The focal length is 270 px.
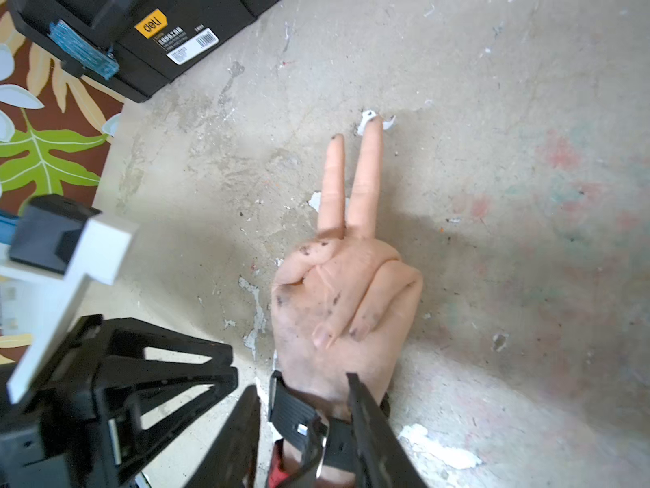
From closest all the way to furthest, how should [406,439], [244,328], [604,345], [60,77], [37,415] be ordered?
[37,415], [604,345], [406,439], [244,328], [60,77]

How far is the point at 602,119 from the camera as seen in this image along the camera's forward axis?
16.1cm

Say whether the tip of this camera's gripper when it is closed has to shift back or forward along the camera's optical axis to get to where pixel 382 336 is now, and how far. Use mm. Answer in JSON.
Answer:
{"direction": "forward", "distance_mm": 51}

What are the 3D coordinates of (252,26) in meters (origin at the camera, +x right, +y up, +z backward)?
(-0.094, 0.260, -0.344)

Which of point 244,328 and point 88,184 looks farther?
point 88,184

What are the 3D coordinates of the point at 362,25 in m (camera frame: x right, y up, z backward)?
(0.033, 0.188, -0.256)

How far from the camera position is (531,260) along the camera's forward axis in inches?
6.45

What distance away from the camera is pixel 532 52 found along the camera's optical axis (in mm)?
184

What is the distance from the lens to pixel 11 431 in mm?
104

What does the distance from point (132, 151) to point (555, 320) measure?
589mm

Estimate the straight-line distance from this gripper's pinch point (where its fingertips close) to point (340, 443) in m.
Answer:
0.059

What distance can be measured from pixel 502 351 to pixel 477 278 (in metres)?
0.039

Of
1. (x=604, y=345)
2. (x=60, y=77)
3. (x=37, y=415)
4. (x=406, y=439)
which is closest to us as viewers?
(x=37, y=415)

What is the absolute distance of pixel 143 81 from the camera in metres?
0.419

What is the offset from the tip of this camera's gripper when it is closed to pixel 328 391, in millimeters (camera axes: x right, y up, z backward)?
(9, -24, -53)

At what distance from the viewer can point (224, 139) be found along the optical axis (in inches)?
12.94

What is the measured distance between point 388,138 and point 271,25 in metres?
0.227

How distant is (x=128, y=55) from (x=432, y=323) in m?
0.500

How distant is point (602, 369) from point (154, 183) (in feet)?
1.606

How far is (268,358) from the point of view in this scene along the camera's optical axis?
0.237 m

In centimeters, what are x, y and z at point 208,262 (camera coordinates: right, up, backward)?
(-13.4, -1.9, -30.1)

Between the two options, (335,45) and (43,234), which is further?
(335,45)

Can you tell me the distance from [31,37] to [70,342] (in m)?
0.440

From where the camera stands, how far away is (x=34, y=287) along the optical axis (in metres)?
0.128

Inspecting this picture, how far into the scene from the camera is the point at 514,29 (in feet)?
0.629

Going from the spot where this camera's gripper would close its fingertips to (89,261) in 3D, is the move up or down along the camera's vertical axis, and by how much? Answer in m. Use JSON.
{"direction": "up", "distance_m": 0.042}

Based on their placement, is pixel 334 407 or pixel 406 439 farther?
pixel 406 439
